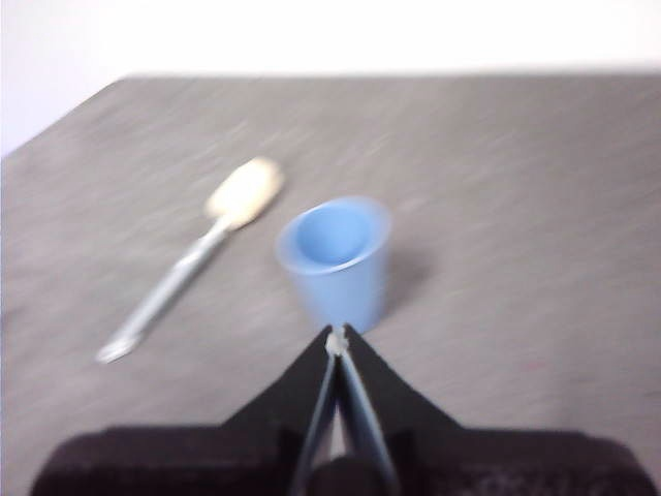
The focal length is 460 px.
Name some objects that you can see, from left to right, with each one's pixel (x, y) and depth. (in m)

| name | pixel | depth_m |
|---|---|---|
| spatula with white handle | [244, 194] | 0.565 |
| blue cup | [334, 252] | 0.424 |

